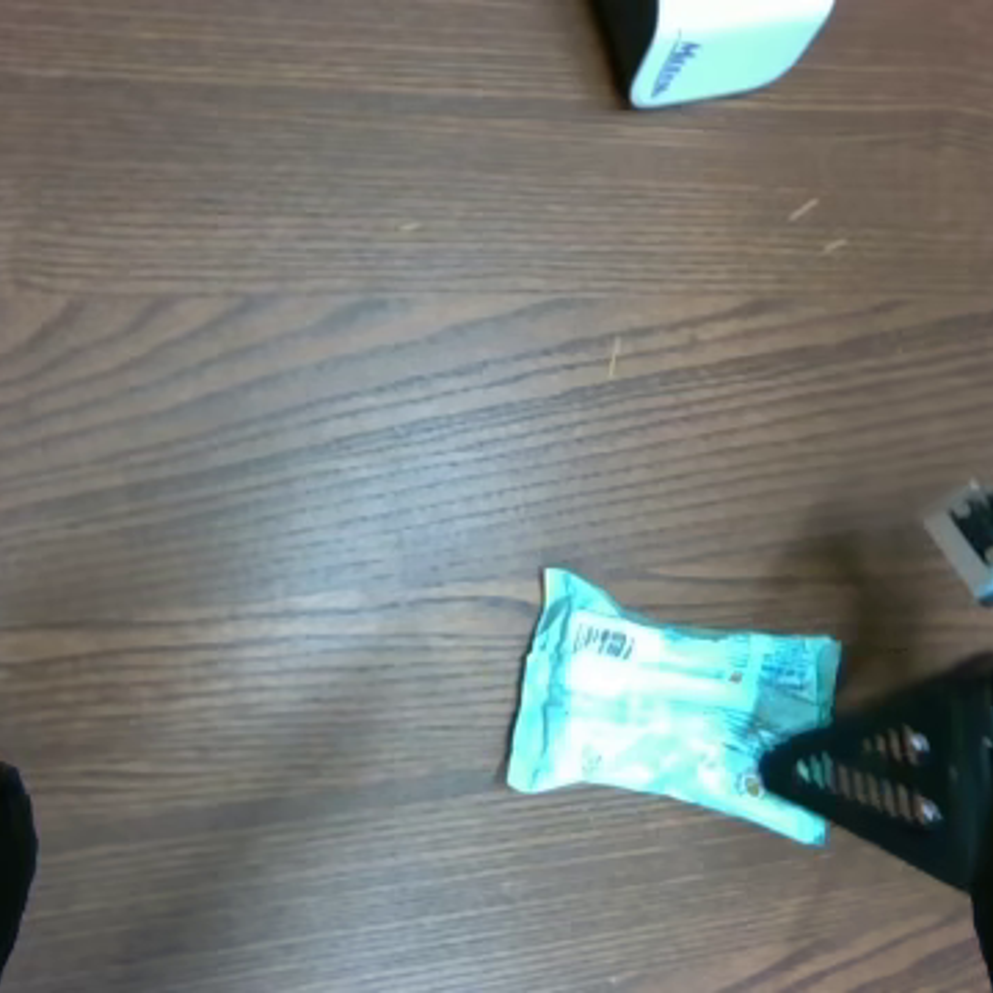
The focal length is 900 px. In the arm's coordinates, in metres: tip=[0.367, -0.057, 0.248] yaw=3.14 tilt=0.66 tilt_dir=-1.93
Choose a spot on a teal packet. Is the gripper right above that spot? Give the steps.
Teal packet: pixel (657, 704)
Going straight down, the gripper lands at: (302, 689)
Error right in the picture ≈ 0.143 m
Error up in the picture ≈ -0.006 m
Picture right, in the arm's axes = (cos(yaw), sin(yaw)) = (cos(3.14), sin(3.14)) = (-1.000, 0.002)
Picture up, in the arm's axes = (-sin(yaw), cos(yaw)) = (-0.002, -1.000)
Move = error right · picture right + error up · picture up = 0.143 · (-1.000, 0.002) + (-0.006) · (-0.002, -1.000) = (-0.143, 0.006) m
New position = tip + move = (0.367, -0.057) + (-0.143, 0.006) = (0.224, -0.051) m
Length of the move = √((-0.143)² + 0.006²) = 0.143 m
Lined up (within 0.02 m)? 0.143 ≥ 0.02, so no
